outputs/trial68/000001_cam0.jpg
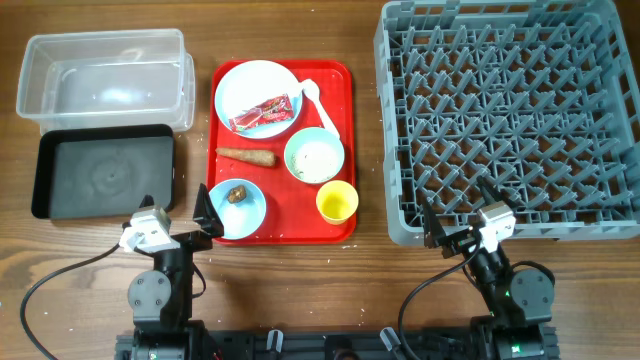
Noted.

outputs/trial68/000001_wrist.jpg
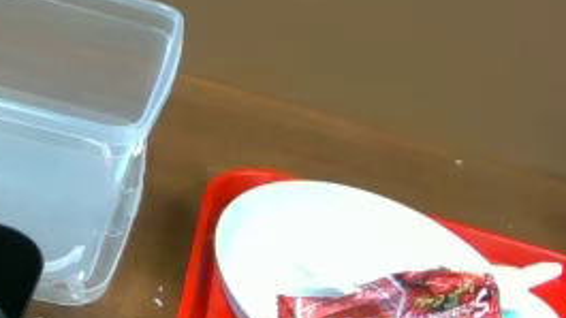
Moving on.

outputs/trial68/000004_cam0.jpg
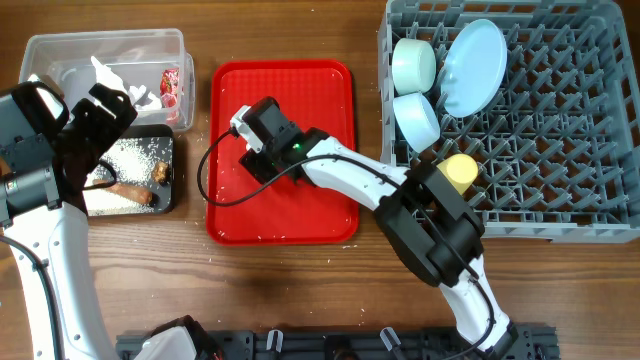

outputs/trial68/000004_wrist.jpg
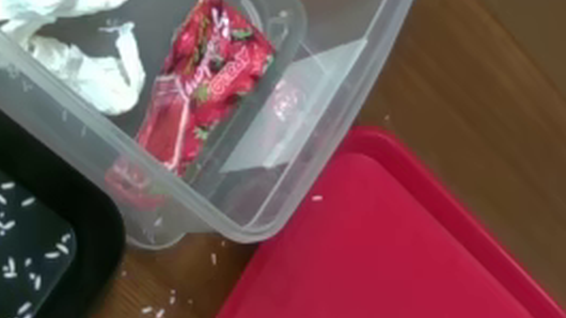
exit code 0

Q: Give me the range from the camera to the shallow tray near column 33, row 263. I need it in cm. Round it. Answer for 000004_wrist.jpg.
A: 32 centimetres
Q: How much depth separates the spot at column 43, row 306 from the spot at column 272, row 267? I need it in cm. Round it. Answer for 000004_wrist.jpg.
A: 8 centimetres
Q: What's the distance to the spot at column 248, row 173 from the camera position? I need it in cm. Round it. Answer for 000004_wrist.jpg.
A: 32 centimetres
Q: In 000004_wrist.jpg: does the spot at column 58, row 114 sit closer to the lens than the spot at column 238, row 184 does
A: Yes
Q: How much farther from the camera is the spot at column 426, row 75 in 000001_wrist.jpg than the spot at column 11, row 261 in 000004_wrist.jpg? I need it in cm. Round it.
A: 31 centimetres
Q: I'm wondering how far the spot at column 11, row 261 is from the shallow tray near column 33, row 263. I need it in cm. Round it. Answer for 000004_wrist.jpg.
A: 1 centimetre
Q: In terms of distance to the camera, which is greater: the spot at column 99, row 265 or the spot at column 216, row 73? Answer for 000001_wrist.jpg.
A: The spot at column 216, row 73
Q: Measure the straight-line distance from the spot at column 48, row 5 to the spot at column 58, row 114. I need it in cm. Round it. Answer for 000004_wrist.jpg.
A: 7 centimetres
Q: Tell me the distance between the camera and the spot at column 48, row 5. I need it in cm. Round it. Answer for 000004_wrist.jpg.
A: 31 centimetres
